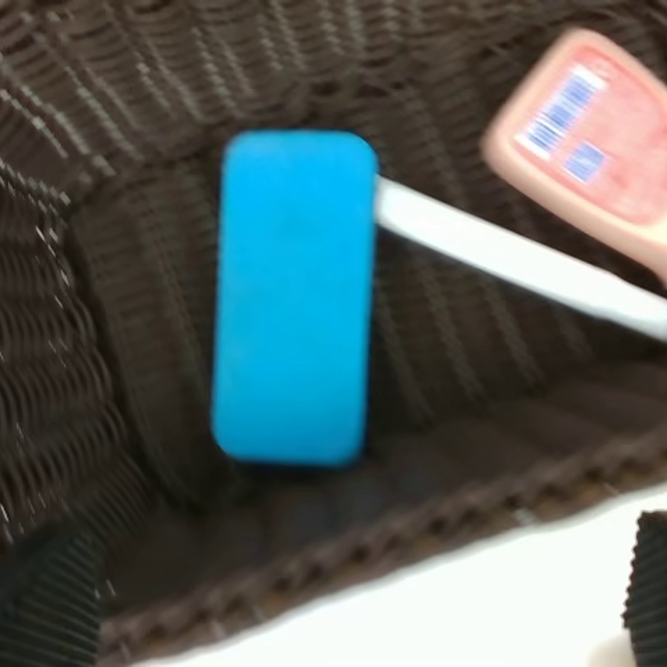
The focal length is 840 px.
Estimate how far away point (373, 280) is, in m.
0.313
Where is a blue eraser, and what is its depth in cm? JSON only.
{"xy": [298, 295], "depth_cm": 28.1}
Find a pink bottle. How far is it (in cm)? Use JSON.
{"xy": [628, 152], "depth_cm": 28.2}
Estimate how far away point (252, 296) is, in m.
0.283
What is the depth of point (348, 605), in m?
0.314
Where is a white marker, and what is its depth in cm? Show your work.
Location: (523, 263)
Endpoints: (524, 288), (542, 245)
Size in pixels = sqrt((542 - 524)^2 + (288 - 245)^2) = 47 px
Physical size ≈ 1.6 cm
Distance = focal length * physical size / size in pixels = 840 * 1.6 / 47 = 28.6 cm
